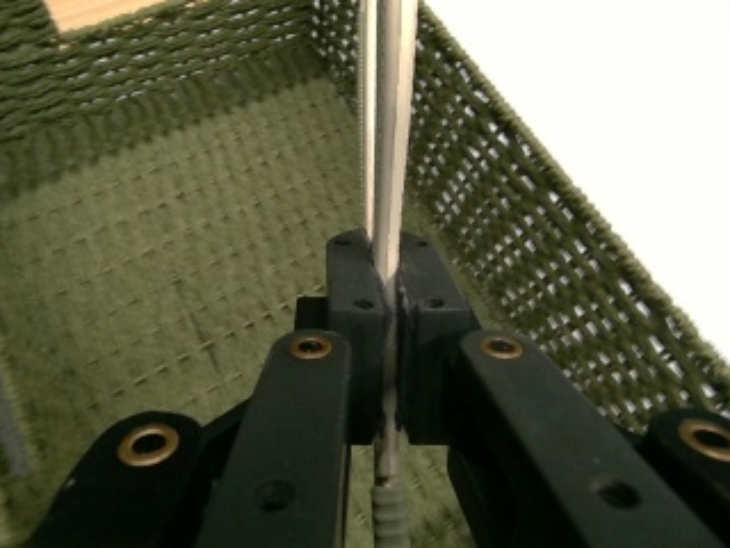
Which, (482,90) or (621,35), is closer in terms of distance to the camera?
(482,90)

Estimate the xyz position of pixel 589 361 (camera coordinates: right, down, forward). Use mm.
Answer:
(122, 48, 274)

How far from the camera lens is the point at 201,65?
353 millimetres

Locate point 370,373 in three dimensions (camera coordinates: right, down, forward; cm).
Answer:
(0.1, 1.7, 8.6)

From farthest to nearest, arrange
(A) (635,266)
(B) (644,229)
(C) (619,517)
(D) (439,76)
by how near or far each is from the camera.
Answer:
(B) (644,229) > (D) (439,76) > (A) (635,266) > (C) (619,517)

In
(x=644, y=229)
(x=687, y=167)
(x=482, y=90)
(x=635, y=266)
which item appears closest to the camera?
(x=635, y=266)

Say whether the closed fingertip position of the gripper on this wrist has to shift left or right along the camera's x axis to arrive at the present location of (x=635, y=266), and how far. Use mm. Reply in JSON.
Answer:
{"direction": "right", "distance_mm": 117}

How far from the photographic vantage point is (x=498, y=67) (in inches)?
16.52

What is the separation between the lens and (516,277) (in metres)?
0.29

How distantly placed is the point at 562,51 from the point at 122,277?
1.326ft

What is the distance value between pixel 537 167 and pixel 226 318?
0.632 feet

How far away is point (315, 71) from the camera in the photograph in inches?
14.97

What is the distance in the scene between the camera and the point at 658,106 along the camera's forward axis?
433 millimetres

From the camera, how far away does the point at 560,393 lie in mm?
67

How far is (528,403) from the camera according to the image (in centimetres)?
6.5

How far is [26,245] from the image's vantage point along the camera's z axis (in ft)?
0.97

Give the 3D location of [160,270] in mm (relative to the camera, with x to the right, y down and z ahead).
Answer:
(-127, -2, 303)

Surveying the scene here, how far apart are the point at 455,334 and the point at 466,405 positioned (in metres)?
0.01

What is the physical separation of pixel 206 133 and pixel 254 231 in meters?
0.09

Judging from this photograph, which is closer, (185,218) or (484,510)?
(484,510)

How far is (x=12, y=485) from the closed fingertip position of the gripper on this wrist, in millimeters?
155

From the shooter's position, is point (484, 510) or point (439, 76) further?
point (439, 76)

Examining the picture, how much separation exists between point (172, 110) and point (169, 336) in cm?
16.5

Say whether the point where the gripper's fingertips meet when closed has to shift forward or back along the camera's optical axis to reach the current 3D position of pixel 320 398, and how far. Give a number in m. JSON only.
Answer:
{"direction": "back", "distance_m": 0.043}

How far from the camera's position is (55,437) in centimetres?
22.7

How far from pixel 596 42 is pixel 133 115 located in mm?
399

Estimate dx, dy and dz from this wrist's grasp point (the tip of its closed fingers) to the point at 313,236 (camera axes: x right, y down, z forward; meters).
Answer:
(-0.034, -0.020, 0.219)
